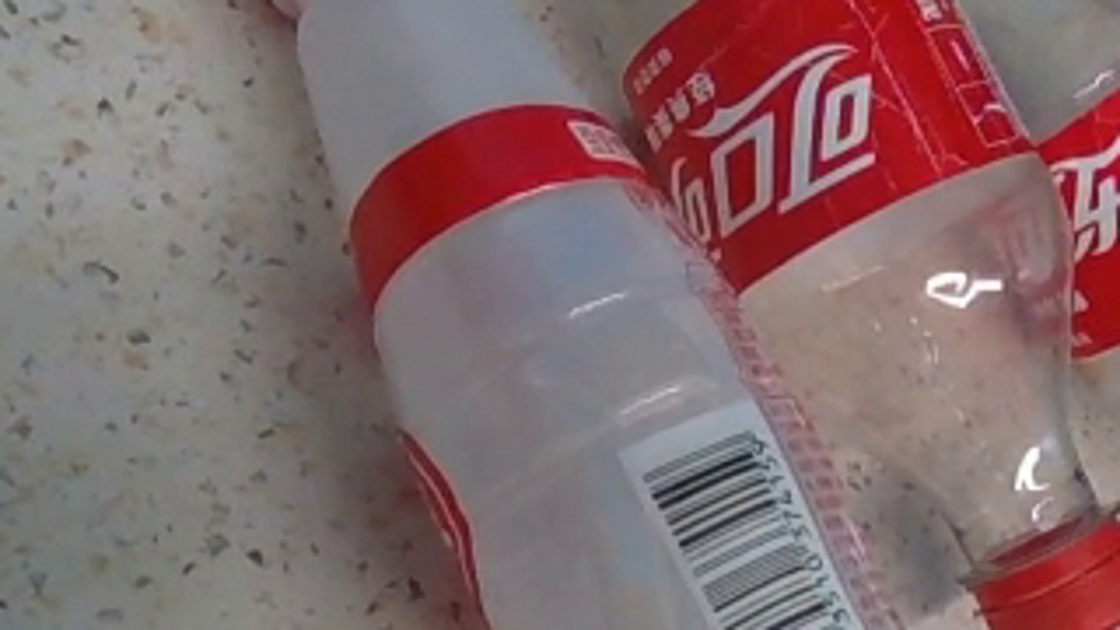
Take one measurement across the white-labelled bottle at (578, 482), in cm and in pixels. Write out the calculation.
Actual size ≈ 4.9 cm
Opposite edges: (456, 551), (771, 376)
Size in the image = √((771 − 456)² + (551 − 376)²) = 360 px
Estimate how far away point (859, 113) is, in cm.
22.0
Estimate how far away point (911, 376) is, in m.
0.229
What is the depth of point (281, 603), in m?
0.192
